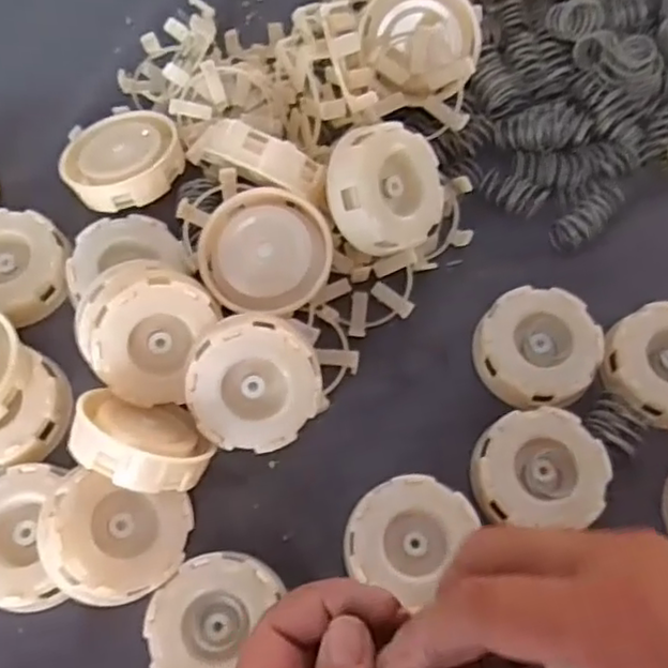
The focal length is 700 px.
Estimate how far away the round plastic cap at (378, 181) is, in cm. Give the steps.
Edges: (385, 122), (385, 256)
Real size ≈ 7.1 cm
Size in the image = 256 - 122 = 134 px
Distance = focal length × real size / size in the image = 700 × 7.1 / 134 = 37.1 cm
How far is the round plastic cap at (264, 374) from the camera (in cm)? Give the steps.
Edges: (184, 383), (322, 383)
Real size ≈ 6.8 cm
Size in the image = 322 - 184 = 138 px
Distance = focal length × real size / size in the image = 700 × 6.8 / 138 = 34.5 cm
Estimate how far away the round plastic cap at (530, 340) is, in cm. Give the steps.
Edges: (472, 346), (604, 346)
Real size ≈ 7.2 cm
Size in the image = 604 - 472 = 132 px
Distance = focal length × real size / size in the image = 700 × 7.2 / 132 = 38.2 cm
